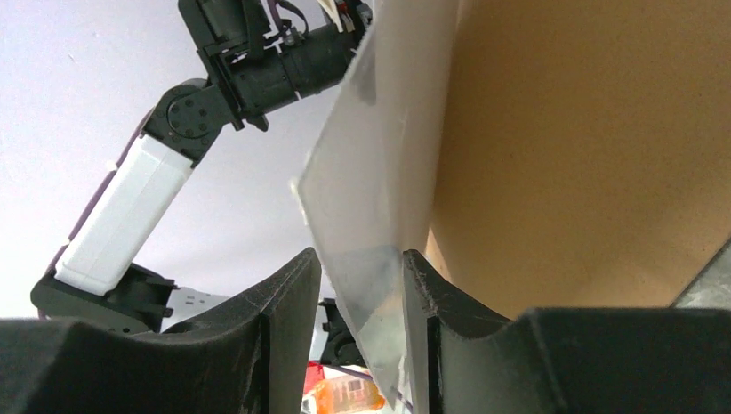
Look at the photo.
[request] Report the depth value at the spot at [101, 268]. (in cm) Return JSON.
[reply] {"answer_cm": 40.2}
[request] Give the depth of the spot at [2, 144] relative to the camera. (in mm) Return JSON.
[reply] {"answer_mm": 598}
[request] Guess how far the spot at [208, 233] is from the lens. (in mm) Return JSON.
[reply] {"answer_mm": 748}
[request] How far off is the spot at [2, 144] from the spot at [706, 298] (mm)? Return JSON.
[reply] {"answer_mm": 840}
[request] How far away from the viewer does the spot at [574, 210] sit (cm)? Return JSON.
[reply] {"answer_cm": 24.7}
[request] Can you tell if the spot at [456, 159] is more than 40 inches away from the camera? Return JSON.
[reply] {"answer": false}
